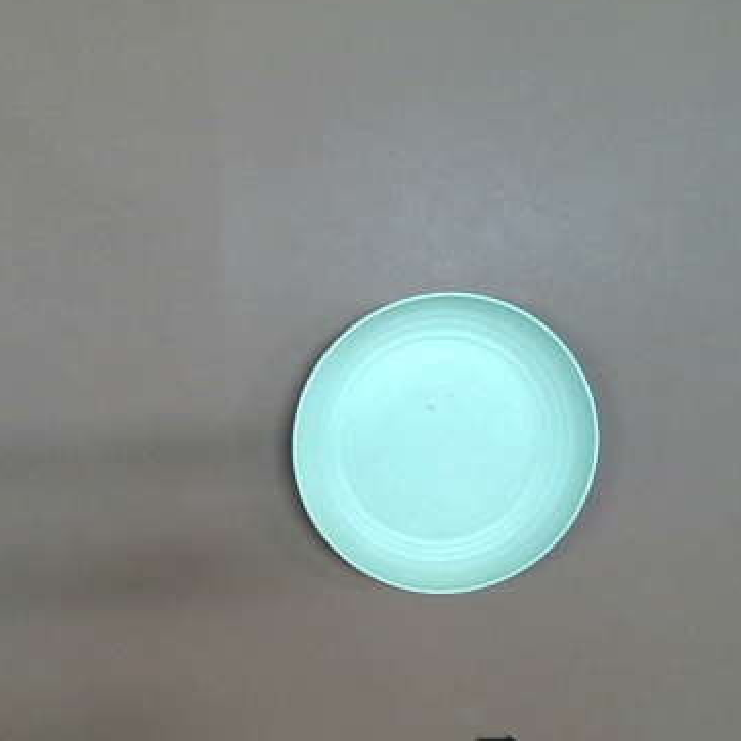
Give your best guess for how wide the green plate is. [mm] 224 mm.
